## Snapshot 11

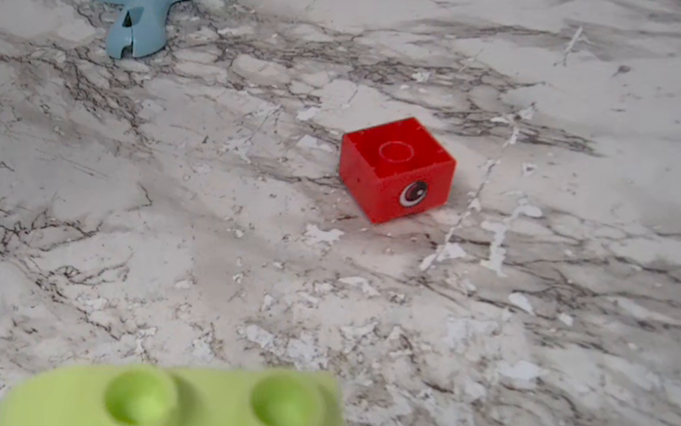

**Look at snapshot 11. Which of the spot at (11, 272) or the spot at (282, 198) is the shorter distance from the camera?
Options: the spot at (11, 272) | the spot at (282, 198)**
the spot at (11, 272)

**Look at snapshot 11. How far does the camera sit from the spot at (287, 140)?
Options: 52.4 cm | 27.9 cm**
27.9 cm

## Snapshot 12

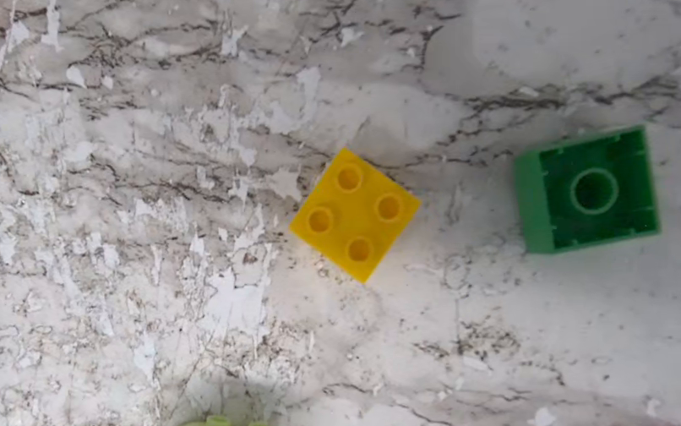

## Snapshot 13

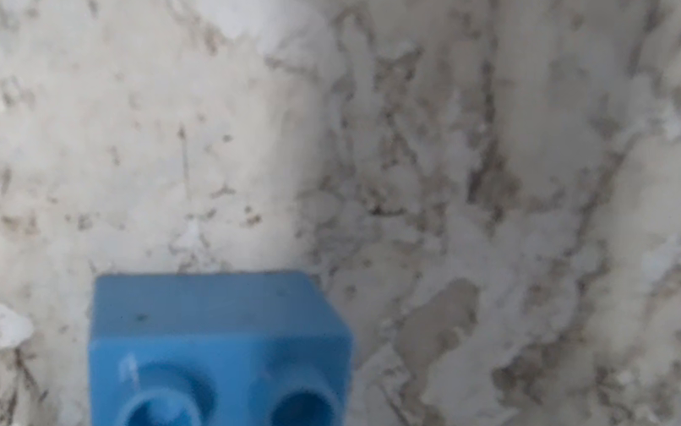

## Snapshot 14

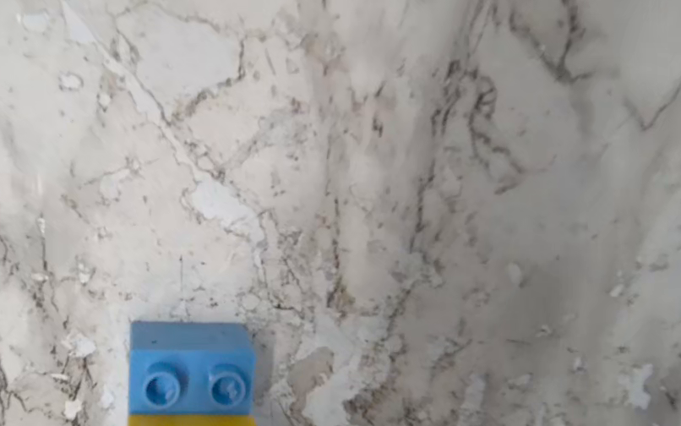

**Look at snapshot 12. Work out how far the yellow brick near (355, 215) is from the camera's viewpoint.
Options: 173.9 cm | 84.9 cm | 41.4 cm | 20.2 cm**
20.2 cm

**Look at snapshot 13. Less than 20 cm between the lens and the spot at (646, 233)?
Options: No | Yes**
Yes

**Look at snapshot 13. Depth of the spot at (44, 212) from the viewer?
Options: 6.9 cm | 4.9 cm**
6.9 cm

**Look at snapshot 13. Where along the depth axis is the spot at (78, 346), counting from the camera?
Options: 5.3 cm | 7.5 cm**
7.5 cm

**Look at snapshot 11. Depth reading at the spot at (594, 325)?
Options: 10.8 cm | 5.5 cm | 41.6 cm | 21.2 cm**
21.2 cm

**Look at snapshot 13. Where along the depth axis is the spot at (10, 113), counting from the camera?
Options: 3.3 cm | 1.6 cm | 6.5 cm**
6.5 cm

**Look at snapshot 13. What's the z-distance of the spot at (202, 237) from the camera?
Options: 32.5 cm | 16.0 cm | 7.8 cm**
7.8 cm

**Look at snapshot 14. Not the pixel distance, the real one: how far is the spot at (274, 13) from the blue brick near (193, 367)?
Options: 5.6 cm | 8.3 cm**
8.3 cm

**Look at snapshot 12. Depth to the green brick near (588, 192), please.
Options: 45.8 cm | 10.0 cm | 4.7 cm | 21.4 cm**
21.4 cm

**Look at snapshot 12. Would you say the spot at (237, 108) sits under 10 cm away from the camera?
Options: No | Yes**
No

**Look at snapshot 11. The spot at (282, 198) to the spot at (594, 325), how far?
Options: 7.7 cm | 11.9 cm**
11.9 cm

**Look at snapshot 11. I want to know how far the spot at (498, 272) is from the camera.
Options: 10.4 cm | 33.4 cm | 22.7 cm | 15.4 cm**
22.7 cm

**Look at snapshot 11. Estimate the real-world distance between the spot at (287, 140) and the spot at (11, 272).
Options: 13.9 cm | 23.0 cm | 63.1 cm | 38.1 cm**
13.9 cm

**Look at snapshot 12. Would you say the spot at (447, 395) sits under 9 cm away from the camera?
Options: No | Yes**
No

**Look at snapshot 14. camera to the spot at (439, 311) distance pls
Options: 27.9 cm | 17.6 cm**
17.6 cm

